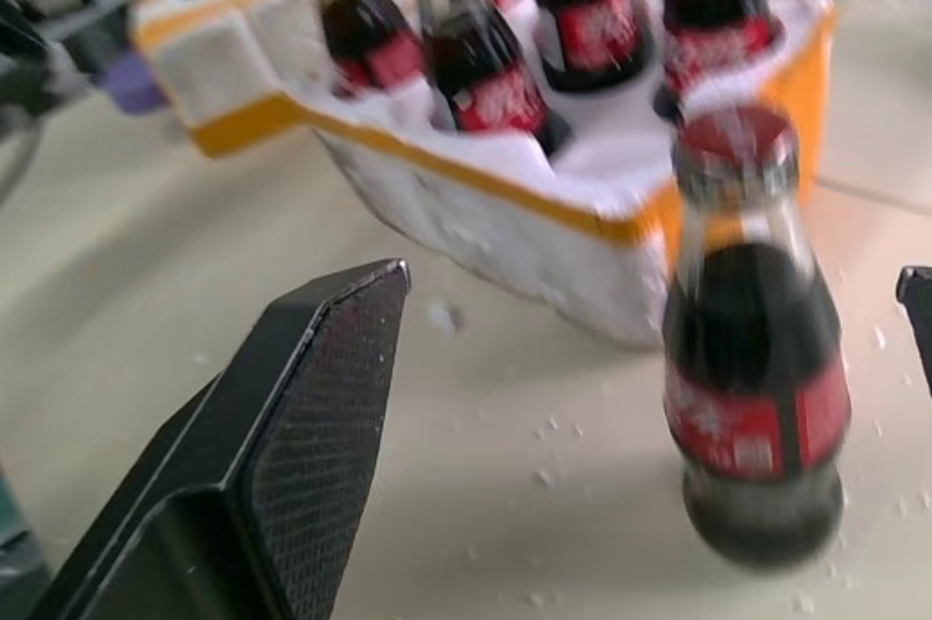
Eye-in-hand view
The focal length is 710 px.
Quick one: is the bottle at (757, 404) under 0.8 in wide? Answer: Nope.
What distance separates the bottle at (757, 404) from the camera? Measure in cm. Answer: The depth is 19.3 cm.
